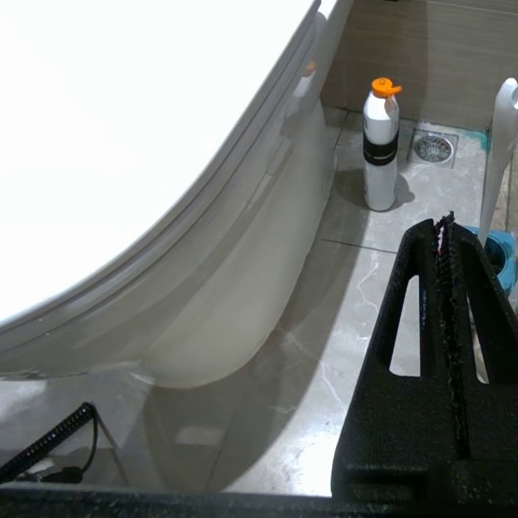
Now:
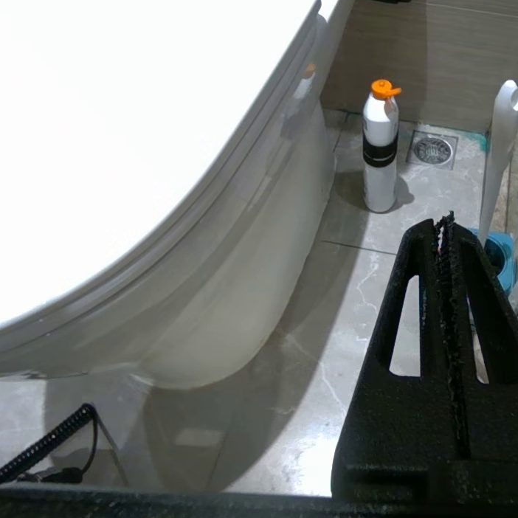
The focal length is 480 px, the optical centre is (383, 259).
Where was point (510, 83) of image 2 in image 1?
[511, 81]
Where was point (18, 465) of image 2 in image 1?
[18, 465]
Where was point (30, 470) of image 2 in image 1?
[30, 469]
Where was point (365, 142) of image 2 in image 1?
[366, 141]
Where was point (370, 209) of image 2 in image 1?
[370, 207]
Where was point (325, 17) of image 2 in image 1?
[325, 15]
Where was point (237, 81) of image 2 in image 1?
[236, 79]
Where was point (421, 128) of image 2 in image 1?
[422, 126]
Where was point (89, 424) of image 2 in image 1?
[89, 423]
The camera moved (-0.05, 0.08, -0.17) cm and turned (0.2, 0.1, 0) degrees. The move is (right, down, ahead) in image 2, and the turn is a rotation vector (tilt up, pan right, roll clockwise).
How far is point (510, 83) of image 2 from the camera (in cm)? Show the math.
Same point in image 1: (511, 81)
Lens distortion: small
Without the rotation = (511, 81) rotated by (-0.2, -0.1, 0) degrees = (510, 83)
Shift in x = 510 − 510 = 0 px, too small to triangulate
Estimated depth ≈ 45.5 cm
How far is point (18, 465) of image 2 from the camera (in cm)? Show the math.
Same point in image 1: (18, 465)
Lens distortion: small
Without the rotation = (18, 465) rotated by (-0.2, -0.1, 0) degrees = (16, 467)
Shift in x = 16 − 18 = -2 px, too small to triangulate
Estimated depth ≈ 64.4 cm
